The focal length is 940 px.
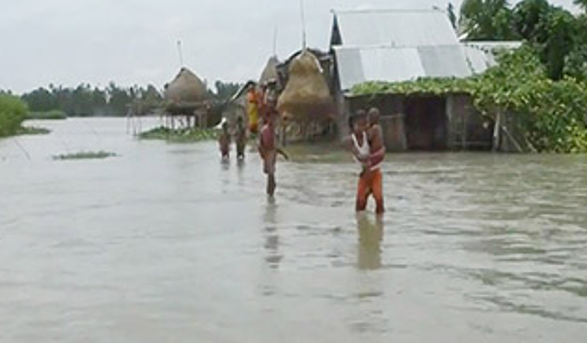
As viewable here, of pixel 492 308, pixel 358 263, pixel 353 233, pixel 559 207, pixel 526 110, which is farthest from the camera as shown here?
pixel 526 110

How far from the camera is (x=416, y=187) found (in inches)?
556

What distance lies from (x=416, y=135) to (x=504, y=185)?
32.1 feet

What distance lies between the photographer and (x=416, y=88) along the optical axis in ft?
72.2

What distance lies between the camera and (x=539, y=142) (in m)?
21.6

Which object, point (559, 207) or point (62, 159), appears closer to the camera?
point (559, 207)

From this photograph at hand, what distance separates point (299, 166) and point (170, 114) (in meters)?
20.5

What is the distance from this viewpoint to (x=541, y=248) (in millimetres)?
8302

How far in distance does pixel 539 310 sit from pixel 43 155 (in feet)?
76.1

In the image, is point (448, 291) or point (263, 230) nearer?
point (448, 291)

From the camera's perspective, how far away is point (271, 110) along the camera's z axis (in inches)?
548

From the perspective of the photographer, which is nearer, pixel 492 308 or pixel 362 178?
pixel 492 308

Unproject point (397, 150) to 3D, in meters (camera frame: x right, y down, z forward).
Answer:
(2.53, -0.52, 22.78)

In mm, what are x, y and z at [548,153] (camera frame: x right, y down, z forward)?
(5747, -394, 21064)

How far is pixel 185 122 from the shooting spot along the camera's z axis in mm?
41609

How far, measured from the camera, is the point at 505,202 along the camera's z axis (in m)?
11.9

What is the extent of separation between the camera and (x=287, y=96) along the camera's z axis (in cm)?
2465

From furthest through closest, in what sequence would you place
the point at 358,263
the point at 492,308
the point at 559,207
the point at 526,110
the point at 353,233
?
the point at 526,110
the point at 559,207
the point at 353,233
the point at 358,263
the point at 492,308

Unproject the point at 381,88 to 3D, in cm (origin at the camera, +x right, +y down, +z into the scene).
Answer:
(206, -195, 2207)

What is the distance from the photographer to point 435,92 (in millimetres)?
21948

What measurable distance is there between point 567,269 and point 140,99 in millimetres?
36470

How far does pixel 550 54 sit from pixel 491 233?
16.7 metres

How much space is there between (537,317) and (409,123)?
18.3 meters
